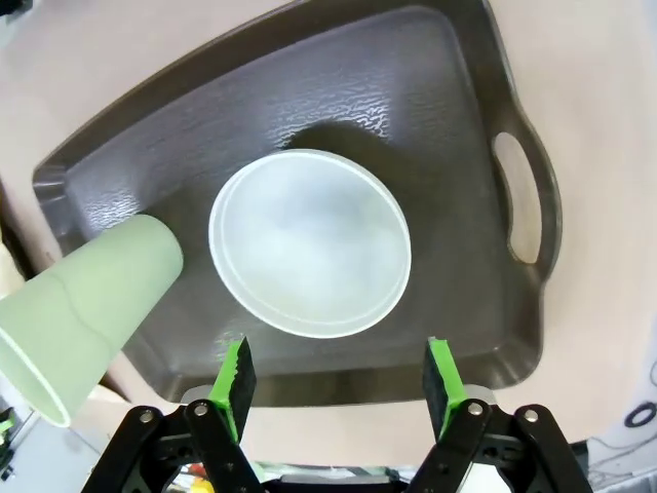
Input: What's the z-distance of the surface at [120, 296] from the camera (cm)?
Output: 21.1 centimetres
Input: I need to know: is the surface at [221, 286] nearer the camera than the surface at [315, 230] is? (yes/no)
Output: no
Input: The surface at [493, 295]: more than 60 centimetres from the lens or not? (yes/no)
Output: no
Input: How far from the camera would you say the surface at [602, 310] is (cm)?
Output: 23.6 centimetres
